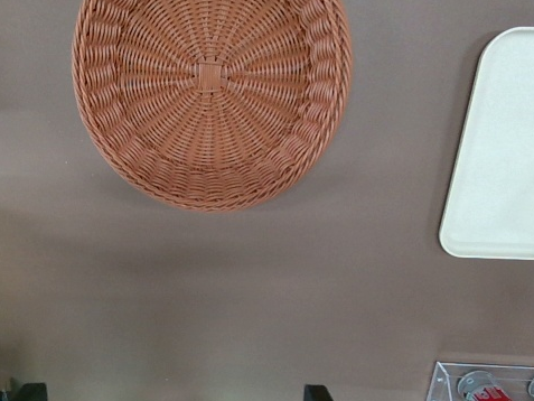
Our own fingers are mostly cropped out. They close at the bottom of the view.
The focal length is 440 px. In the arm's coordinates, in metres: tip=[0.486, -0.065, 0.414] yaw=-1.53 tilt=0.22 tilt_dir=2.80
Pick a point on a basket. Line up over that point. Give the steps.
Basket: at (211, 84)
Going straight down, the gripper lands at: (224, 181)
Error right in the picture ≈ -0.017 m
Error up in the picture ≈ 0.109 m
Picture right, in the arm's axes = (cos(yaw), sin(yaw)) = (cos(-1.53), sin(-1.53)) = (0.041, -0.999)
Picture up, in the arm's axes = (-sin(yaw), cos(yaw)) = (0.999, 0.041)
Move = error right · picture right + error up · picture up = -0.017 · (0.041, -0.999) + 0.109 · (0.999, 0.041) = (0.108, 0.021) m
New position = tip + move = (0.486, -0.065) + (0.108, 0.021) = (0.594, -0.044) m
Length of the move = √(0.108² + 0.021²) = 0.110 m
Lined up to begin with (within 0.02 m)? 0.110 ≥ 0.02, so no
